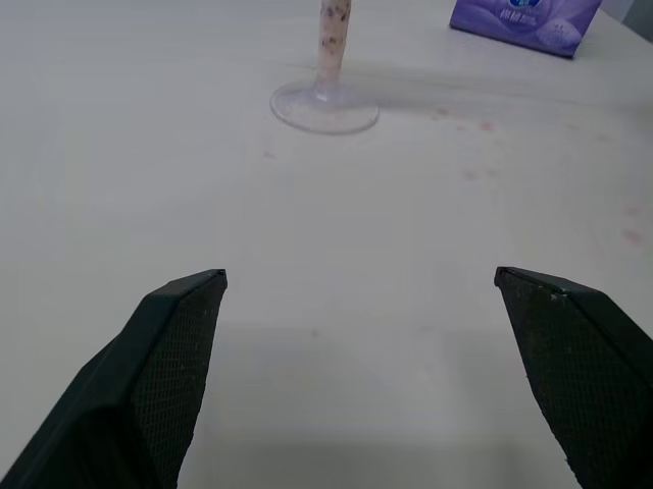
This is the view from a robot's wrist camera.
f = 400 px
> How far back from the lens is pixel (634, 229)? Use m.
Approximately 0.190 metres.
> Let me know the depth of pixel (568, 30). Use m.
Approximately 0.358 metres.
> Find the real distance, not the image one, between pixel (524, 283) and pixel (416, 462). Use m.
Approximately 0.051 metres.
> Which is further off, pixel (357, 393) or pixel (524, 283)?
Pixel (357, 393).
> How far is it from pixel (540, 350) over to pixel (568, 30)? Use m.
Approximately 0.392 metres.
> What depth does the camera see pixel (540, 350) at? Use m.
Approximately 0.083 metres.
